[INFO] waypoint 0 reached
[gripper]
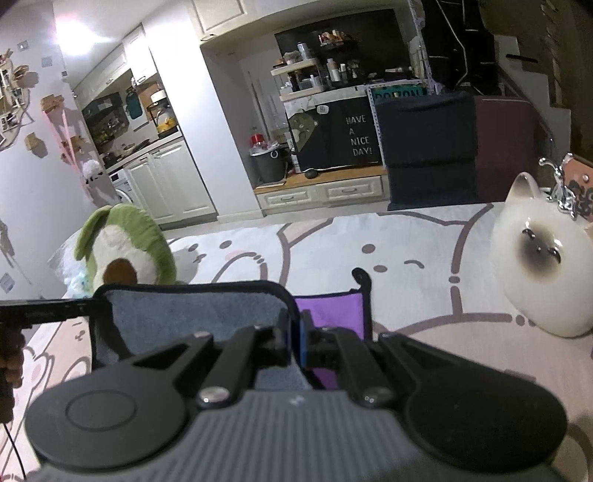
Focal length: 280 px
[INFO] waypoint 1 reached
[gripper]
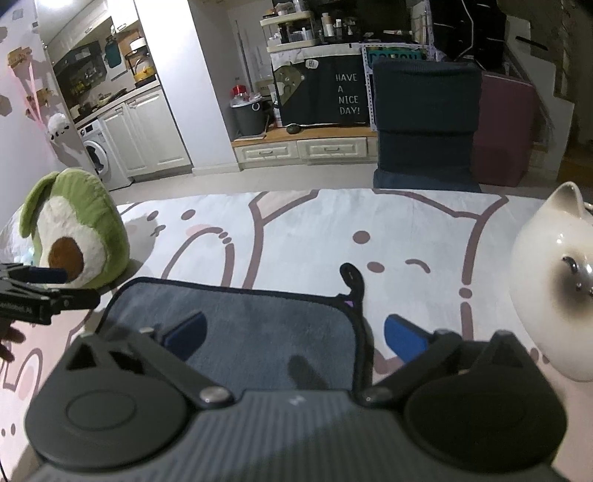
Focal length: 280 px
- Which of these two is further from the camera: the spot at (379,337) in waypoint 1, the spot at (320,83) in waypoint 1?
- The spot at (320,83) in waypoint 1
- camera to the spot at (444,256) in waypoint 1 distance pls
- 0.26 meters
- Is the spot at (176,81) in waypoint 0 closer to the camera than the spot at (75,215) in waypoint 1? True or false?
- False
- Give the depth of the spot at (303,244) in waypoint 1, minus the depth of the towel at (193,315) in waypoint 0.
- 0.13 meters
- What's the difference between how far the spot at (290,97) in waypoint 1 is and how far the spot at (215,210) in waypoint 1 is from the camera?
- 1.31 meters
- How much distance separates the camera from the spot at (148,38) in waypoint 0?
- 1.45 meters
